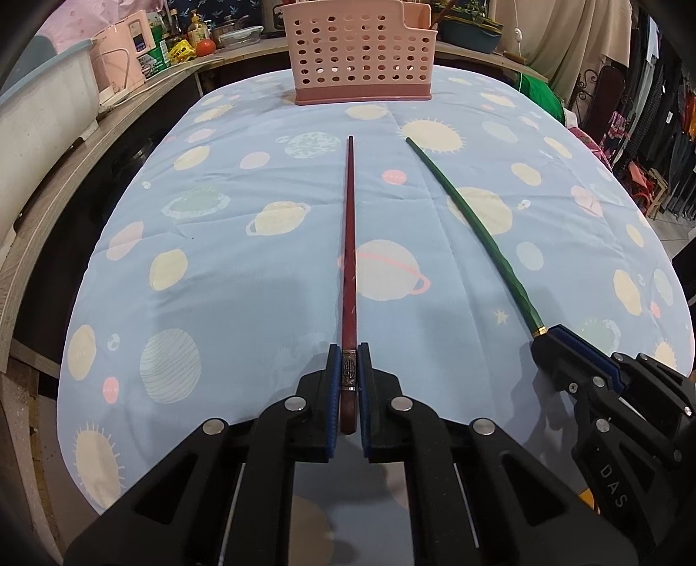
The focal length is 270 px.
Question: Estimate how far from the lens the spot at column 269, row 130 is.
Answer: I'd say 25.1 cm.

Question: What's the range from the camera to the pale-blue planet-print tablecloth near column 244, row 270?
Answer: About 15.7 cm.

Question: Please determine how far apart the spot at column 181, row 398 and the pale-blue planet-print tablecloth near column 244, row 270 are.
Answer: approx 8.6 cm

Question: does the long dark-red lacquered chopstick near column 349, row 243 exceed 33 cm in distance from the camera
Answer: No.

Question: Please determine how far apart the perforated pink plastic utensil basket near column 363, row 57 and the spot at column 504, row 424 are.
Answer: Approximately 37.5 cm.

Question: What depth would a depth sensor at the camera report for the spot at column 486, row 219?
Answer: Roughly 17.4 cm.

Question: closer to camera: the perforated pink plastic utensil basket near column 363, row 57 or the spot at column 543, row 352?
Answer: It looks like the spot at column 543, row 352 is nearer.

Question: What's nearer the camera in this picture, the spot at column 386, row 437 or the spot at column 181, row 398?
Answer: Should be the spot at column 386, row 437.

